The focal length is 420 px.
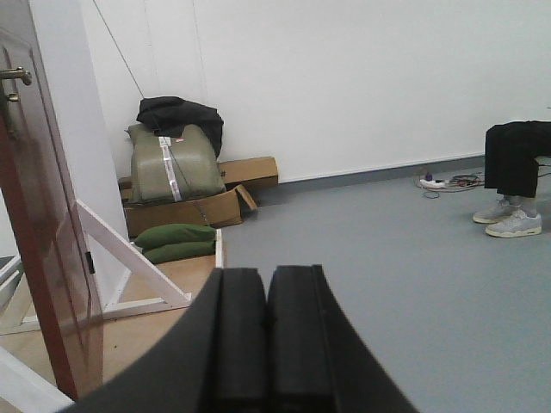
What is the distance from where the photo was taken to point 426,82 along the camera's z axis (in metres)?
3.365

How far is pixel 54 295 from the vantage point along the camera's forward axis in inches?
38.04

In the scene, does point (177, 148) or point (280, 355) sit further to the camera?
point (177, 148)

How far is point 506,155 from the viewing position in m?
2.277

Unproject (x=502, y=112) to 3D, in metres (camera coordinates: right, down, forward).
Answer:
(1.919, -0.614, 3.494)

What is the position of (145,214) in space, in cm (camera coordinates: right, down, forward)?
(-79.3, 17.7, 279.1)

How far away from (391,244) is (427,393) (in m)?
1.093

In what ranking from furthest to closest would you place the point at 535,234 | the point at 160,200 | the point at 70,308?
the point at 160,200, the point at 535,234, the point at 70,308

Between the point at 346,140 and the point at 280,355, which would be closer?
the point at 280,355

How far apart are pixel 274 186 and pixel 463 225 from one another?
4.341 feet

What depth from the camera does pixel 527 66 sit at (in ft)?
11.217

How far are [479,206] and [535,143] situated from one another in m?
0.629

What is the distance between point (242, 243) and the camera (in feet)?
8.419

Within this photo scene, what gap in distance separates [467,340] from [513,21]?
2.846 meters

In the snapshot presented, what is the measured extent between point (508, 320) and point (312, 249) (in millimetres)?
1018

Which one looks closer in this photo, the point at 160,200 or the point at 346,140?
the point at 160,200

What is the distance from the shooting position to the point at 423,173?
3.530 metres

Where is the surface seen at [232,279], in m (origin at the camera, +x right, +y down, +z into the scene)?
(-0.009, 0.024, 0.109)

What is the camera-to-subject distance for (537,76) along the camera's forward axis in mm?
3446

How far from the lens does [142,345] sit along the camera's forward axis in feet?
5.447

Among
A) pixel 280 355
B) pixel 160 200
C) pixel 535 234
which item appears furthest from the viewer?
pixel 160 200

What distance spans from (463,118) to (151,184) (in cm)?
250.3

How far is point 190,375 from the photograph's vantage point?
7.4 centimetres
